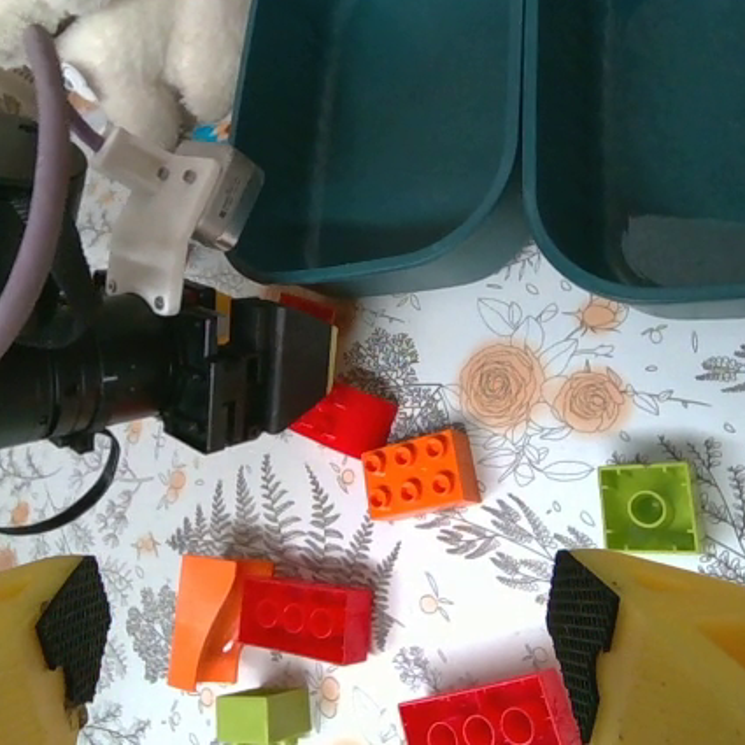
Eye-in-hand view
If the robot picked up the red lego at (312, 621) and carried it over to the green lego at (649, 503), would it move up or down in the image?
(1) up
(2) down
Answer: (1)
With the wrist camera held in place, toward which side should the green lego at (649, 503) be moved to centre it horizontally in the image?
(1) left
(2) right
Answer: (1)
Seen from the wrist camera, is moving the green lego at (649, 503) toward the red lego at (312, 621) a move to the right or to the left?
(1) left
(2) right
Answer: (1)
